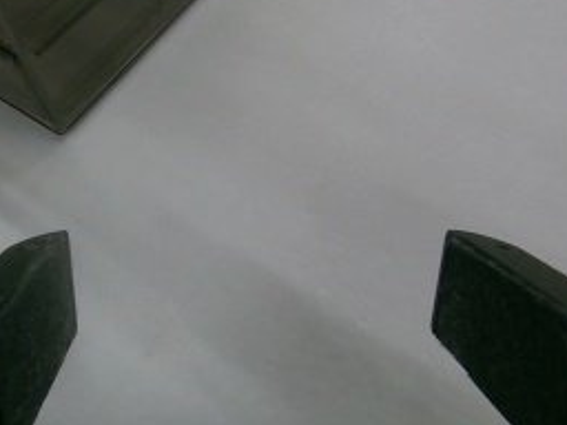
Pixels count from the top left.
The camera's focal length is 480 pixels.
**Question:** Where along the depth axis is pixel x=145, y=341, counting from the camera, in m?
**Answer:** It's about 0.134 meters away.

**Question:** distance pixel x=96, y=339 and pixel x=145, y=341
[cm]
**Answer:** It's about 1.4 centimeters.

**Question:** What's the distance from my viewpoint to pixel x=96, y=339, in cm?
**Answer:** About 13.3 centimeters.

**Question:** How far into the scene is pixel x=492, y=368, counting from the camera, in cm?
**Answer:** About 8.5 centimeters from the camera.

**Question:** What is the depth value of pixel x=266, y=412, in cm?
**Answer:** Somewhere near 12.9 centimeters.

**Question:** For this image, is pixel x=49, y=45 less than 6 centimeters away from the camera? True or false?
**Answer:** False.

